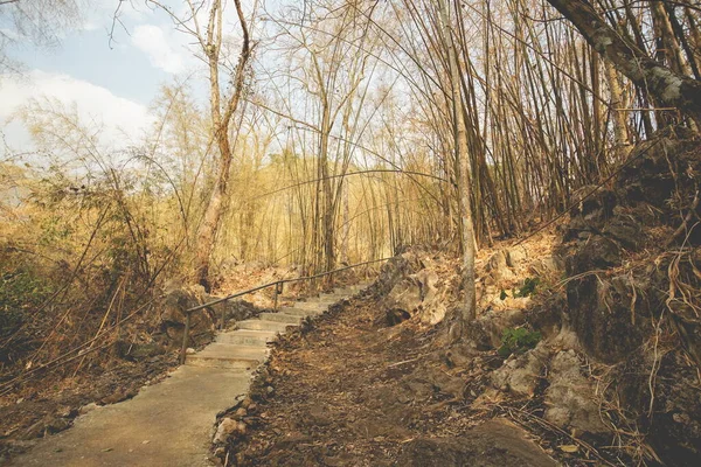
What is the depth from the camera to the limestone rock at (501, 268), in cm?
327.9
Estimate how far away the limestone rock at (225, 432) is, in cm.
197.5
